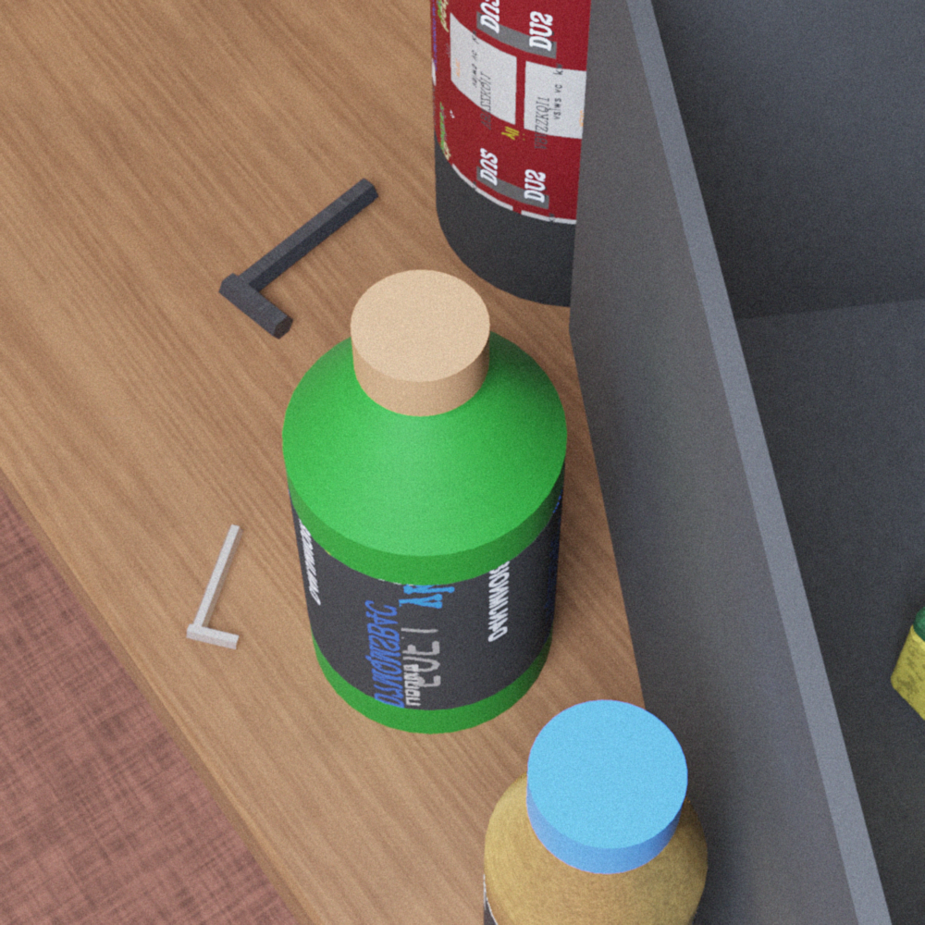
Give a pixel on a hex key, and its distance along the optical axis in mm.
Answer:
(289, 255), 591 mm

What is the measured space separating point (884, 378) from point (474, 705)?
0.543 feet

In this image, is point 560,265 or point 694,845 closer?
point 694,845

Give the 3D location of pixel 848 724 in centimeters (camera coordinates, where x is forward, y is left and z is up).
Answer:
(50.9, -10.3, -7.0)

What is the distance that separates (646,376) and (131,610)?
0.17 metres

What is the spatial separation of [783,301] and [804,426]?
4.2 cm

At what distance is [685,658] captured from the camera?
0.44m

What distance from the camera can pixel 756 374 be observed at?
571 mm

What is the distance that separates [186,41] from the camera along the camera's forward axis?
650mm

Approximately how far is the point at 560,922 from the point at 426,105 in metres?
0.33

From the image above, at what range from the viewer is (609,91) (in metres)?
0.46

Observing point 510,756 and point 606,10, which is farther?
point 510,756

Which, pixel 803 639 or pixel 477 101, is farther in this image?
pixel 477 101

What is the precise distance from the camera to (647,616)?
49.4 centimetres

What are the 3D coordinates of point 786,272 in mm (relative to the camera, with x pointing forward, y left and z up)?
(565, -96, 56)

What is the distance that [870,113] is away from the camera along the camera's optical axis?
0.51m

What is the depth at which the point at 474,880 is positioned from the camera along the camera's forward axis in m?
0.49

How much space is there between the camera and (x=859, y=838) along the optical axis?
1.038 feet
